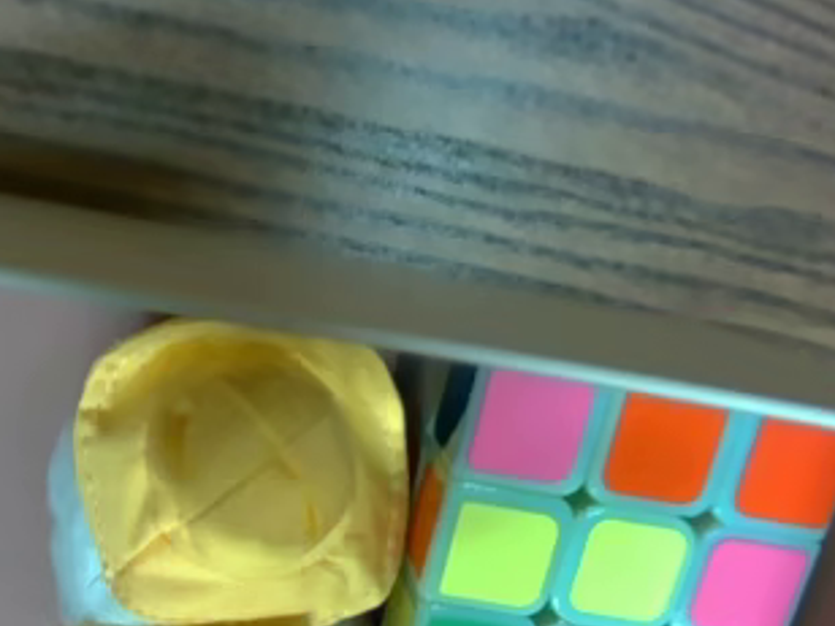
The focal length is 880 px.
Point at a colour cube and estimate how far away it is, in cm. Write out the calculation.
Location: (622, 513)
Opposite edges: (409, 531), (803, 593)
Apparent size = √((803 - 409)² + (593 - 531)²) = 399 px
Real size ≈ 5.8 cm
Depth = focal length · real size / apparent size = 880 · 5.8 / 399 = 12.8 cm
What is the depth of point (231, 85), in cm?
15.9
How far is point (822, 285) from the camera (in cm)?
17.3
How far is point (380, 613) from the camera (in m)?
0.139
